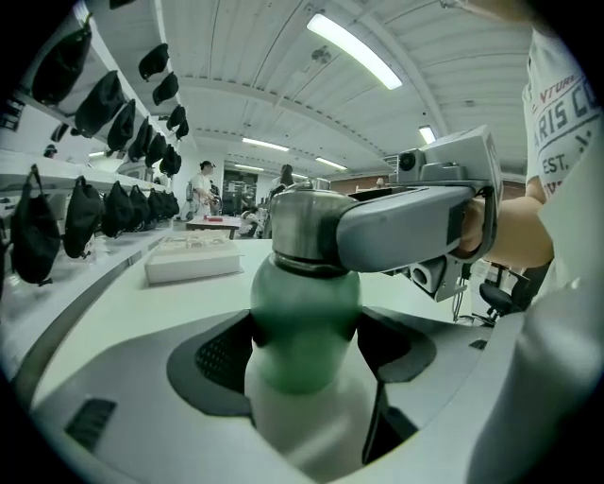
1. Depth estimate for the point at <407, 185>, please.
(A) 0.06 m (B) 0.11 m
(B) 0.11 m
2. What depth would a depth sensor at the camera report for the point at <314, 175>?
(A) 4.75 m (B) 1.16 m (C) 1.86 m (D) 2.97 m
(A) 4.75 m
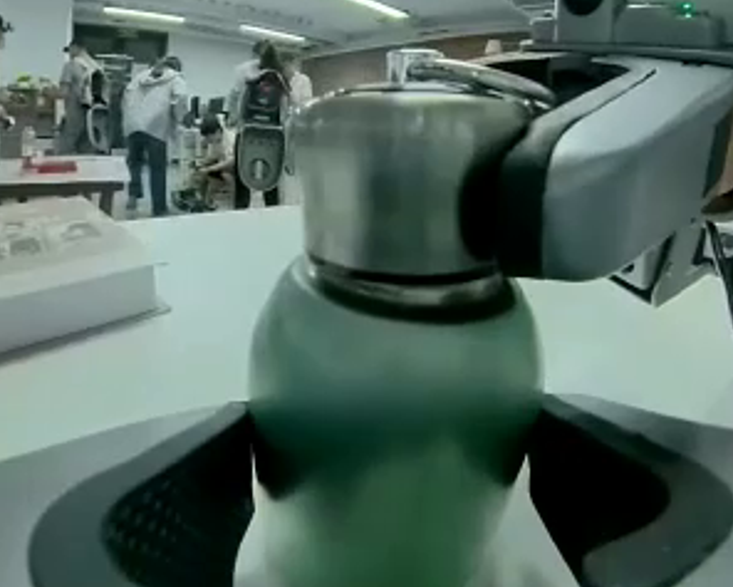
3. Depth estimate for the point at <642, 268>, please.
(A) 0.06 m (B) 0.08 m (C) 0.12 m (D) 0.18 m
(C) 0.12 m
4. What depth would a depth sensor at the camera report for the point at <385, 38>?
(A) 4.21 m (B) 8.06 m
(A) 4.21 m
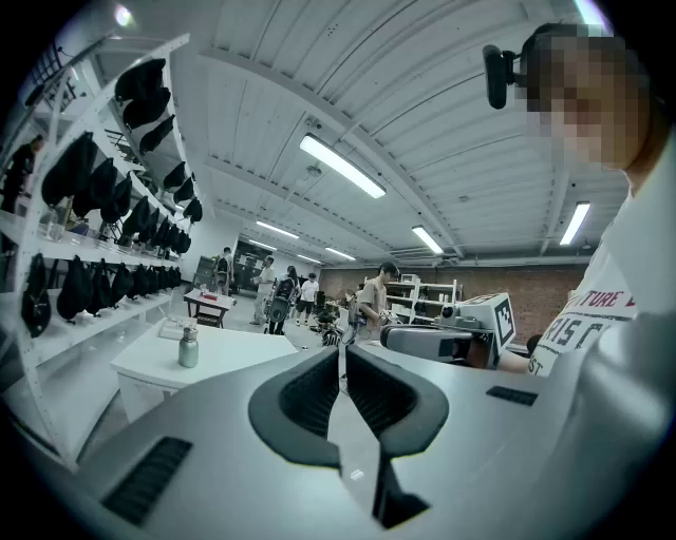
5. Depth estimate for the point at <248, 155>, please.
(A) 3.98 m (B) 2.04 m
(B) 2.04 m
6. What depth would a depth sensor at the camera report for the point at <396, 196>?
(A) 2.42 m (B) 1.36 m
(A) 2.42 m
